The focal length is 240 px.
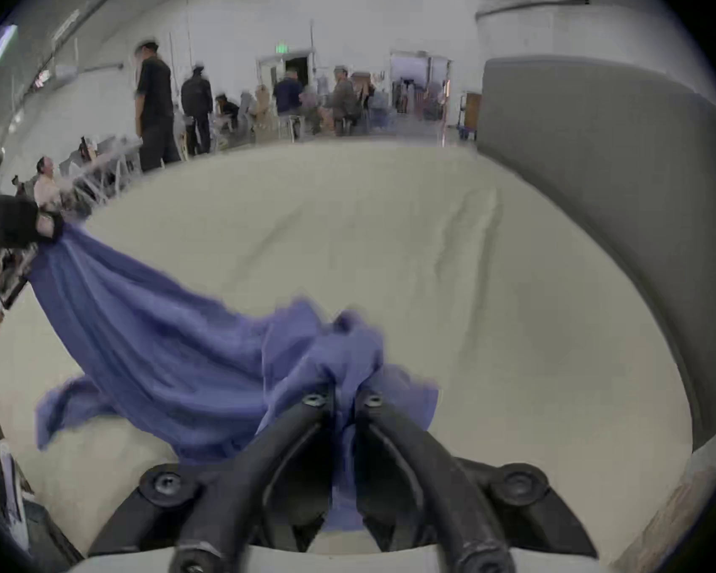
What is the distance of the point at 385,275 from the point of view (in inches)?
12.54

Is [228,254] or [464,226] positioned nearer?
[228,254]

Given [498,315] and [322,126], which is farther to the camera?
[322,126]

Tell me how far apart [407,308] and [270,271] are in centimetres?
19.3

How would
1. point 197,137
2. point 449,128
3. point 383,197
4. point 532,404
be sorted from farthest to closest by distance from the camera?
point 449,128
point 197,137
point 383,197
point 532,404

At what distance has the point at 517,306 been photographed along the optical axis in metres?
0.28

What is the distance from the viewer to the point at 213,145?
3515mm

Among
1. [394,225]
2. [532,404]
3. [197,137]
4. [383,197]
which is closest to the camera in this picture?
[532,404]

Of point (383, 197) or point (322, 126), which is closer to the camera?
point (383, 197)

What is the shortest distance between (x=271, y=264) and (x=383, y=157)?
2.165 feet

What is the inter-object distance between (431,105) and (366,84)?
8.959 ft

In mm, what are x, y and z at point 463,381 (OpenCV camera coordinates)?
(105, 93, 212)

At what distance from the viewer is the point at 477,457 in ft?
0.52

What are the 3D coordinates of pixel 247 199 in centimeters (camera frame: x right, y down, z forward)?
(-27.0, -21.4, 52.0)

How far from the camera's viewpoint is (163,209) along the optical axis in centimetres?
52.9

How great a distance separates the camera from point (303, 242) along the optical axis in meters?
0.37

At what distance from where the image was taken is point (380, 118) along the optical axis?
4.59 metres

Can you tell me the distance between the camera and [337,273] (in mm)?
322

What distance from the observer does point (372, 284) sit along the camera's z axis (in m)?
0.31

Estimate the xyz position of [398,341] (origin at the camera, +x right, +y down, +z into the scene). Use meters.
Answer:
(0.043, 0.057, 0.247)

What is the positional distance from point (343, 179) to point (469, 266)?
0.41m

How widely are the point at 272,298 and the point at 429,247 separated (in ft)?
0.80

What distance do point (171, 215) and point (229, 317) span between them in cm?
47.6
